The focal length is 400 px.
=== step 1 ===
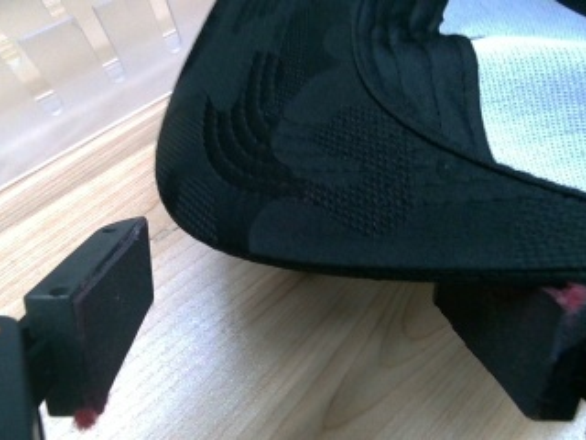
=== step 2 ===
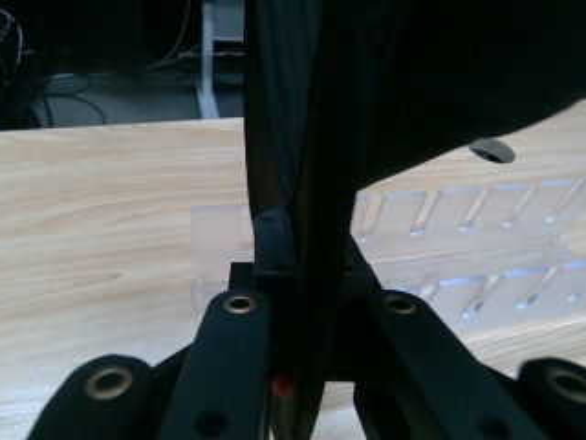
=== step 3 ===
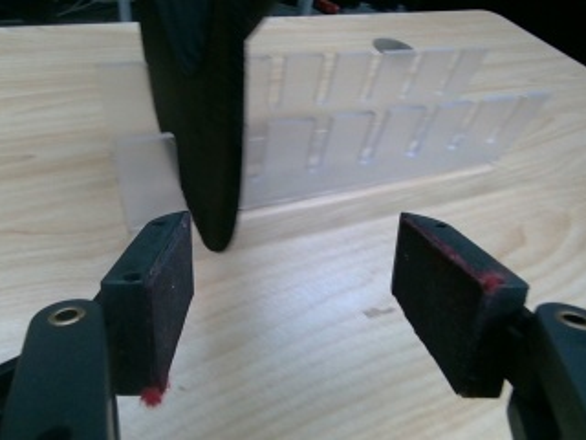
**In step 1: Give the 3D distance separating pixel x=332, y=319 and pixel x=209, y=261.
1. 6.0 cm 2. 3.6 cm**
1

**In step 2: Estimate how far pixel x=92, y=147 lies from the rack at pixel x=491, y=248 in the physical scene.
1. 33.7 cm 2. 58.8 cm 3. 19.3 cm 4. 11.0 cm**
1

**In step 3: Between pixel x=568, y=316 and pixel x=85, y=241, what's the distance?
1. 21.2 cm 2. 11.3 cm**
1

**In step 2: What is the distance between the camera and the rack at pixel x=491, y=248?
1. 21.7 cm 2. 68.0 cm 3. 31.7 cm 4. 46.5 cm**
3

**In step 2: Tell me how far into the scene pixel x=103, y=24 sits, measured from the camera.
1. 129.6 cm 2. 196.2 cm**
1

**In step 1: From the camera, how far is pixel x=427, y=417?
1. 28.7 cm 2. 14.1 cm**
2

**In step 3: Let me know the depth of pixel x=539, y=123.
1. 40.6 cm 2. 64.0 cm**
1

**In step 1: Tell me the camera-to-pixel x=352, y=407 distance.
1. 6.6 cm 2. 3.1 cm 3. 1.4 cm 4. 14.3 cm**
4

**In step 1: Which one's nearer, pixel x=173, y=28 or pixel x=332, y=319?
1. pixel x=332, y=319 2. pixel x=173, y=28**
1

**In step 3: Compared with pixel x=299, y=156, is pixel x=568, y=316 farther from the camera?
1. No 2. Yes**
1

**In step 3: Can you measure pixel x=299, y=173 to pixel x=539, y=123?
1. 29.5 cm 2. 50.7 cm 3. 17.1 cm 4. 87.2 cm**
1

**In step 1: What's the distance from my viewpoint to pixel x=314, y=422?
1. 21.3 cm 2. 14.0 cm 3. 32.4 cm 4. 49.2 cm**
2

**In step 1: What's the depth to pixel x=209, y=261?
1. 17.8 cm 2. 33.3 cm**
1

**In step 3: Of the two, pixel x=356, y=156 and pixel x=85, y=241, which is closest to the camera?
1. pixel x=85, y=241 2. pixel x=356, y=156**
1

